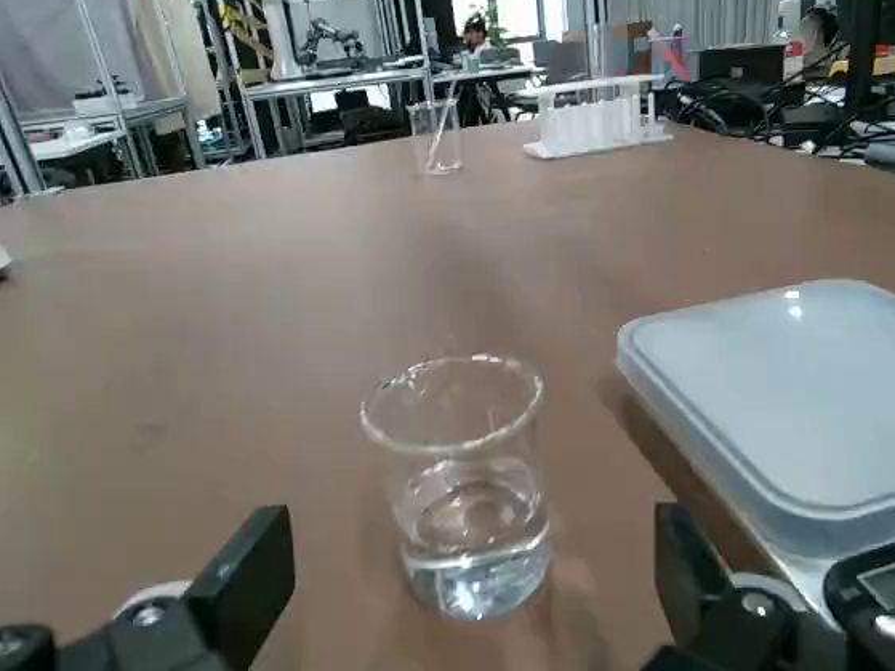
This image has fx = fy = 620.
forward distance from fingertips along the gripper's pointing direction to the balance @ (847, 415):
6.8 centimeters
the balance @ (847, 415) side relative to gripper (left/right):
Right
